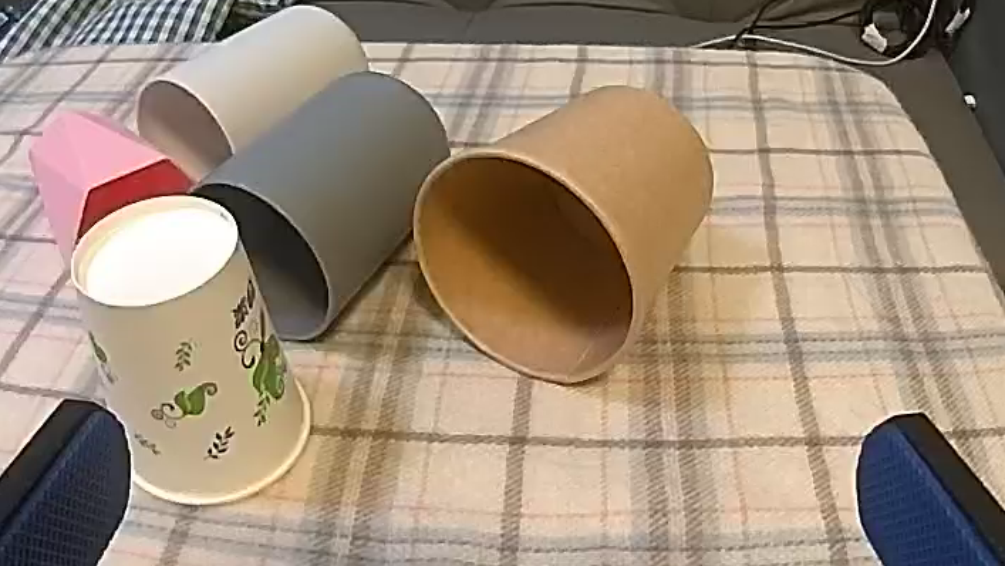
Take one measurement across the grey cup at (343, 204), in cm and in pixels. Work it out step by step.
Physical size ≈ 6.6 cm
Edges: (282, 120), (385, 261)
Apparent size = √((385 - 282)² + (261 - 120)²) = 175 px
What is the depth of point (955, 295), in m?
0.330
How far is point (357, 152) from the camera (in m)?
0.323
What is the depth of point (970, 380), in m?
0.290
